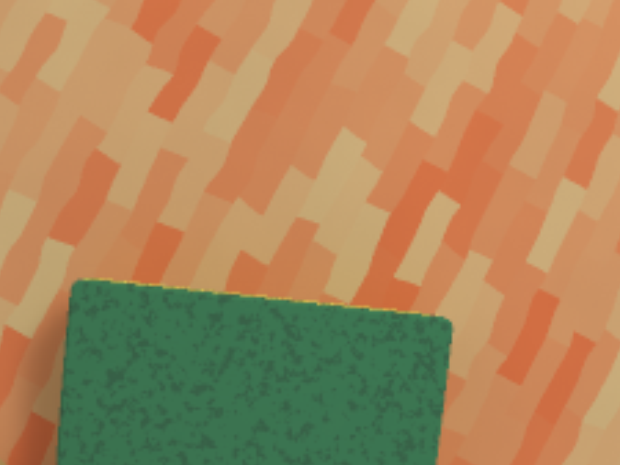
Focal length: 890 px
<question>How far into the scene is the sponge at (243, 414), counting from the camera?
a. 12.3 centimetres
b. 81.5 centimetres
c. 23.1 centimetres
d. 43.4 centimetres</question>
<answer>c</answer>
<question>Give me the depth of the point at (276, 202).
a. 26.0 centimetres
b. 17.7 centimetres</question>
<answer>a</answer>
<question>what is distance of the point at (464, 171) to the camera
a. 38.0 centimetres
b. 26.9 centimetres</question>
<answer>b</answer>
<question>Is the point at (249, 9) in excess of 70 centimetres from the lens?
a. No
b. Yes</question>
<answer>a</answer>
